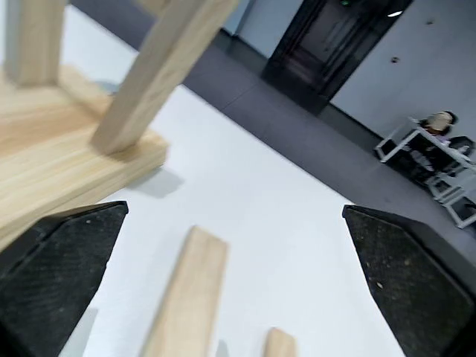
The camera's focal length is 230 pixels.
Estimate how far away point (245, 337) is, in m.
0.162
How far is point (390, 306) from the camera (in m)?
0.070
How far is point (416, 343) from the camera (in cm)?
6.0
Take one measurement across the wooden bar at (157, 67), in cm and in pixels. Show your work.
Actual span ~ 3.3 cm
Opposite edges: (139, 55), (179, 83)
Apparent span = sqrt((179 - 139)**2 + (83 - 55)**2) = 49 px
